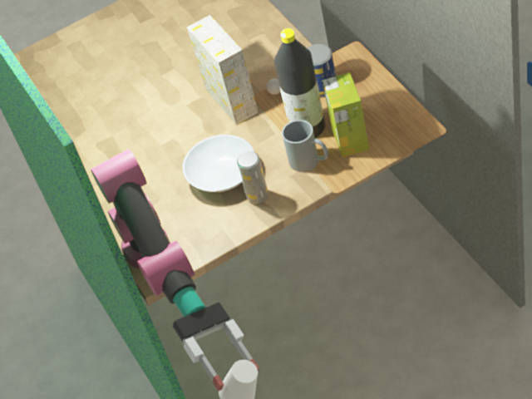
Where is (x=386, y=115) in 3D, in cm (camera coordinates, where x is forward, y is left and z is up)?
(298.4, -29.4, 20.3)

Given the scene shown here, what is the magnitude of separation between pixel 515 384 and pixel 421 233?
620mm

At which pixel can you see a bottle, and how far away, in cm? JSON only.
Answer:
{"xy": [298, 82], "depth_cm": 283.2}

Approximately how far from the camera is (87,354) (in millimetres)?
3830

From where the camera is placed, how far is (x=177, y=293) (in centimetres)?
252.2

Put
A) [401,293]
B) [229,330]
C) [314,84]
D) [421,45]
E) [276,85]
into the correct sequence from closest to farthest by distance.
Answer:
[229,330] < [314,84] < [276,85] < [421,45] < [401,293]

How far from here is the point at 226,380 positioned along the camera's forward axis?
242.9 centimetres

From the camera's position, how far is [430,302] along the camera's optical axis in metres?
3.730

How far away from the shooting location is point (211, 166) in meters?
2.974

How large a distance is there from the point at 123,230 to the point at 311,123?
542 millimetres

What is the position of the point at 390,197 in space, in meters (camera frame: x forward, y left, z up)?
(4.018, -0.406, 0.007)

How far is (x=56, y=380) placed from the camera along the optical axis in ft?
12.432

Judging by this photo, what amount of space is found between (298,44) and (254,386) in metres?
0.813

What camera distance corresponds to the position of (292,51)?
2.786 metres

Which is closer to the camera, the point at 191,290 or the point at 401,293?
the point at 191,290

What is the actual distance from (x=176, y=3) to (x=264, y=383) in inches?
45.01

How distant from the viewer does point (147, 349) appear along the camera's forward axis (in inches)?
122.25

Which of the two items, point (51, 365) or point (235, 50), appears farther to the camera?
point (51, 365)

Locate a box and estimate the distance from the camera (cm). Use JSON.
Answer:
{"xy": [223, 69], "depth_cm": 291.1}
